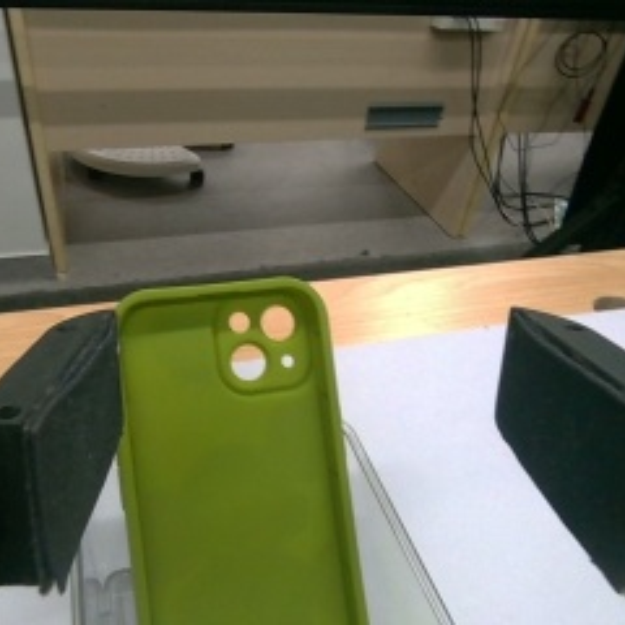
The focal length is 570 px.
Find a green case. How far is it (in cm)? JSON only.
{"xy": [233, 451], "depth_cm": 19.4}
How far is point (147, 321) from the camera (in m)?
0.192
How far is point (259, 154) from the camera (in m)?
2.132
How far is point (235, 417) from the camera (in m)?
0.195
